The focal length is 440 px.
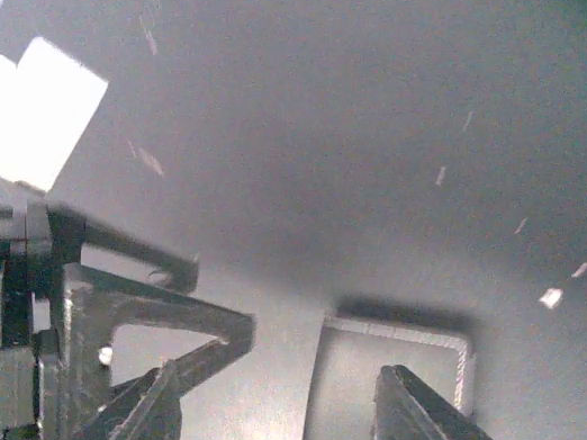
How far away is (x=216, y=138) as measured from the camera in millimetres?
314

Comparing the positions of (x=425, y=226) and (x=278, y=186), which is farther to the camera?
(x=278, y=186)

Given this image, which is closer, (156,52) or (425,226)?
(425,226)

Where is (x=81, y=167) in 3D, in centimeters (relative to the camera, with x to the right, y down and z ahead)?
(-18.1, -4.5, 36.5)

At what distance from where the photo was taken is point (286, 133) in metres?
0.291

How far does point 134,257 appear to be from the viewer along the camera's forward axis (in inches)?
8.43

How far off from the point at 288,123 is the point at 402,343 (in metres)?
0.154

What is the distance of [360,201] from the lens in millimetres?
260

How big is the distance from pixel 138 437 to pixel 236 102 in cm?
27.2

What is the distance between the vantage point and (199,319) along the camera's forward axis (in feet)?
0.516

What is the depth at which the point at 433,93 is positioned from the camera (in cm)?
25.8

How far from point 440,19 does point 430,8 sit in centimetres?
1.1

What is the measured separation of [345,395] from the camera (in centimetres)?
23.8

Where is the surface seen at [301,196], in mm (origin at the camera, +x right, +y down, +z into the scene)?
(5, -15, 276)

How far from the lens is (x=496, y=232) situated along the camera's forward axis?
0.228 m

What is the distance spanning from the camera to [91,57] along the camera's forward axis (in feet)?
1.291

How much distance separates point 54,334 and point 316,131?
0.200 m

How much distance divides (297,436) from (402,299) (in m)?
0.096

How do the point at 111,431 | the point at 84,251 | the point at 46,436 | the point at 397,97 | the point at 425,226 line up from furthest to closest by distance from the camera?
the point at 84,251 > the point at 397,97 > the point at 425,226 > the point at 46,436 > the point at 111,431

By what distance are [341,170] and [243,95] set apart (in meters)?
0.097

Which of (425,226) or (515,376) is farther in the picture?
(425,226)

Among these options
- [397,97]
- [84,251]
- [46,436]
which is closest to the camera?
[46,436]

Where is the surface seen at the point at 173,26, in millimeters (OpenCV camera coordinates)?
(-98, -158, 358)
